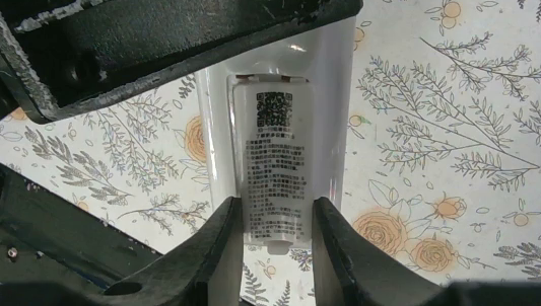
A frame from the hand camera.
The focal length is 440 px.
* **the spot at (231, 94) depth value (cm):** 13.0
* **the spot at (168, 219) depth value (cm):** 36.7
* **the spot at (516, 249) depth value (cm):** 30.1
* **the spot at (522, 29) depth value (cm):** 26.6
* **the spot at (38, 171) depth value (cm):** 38.9
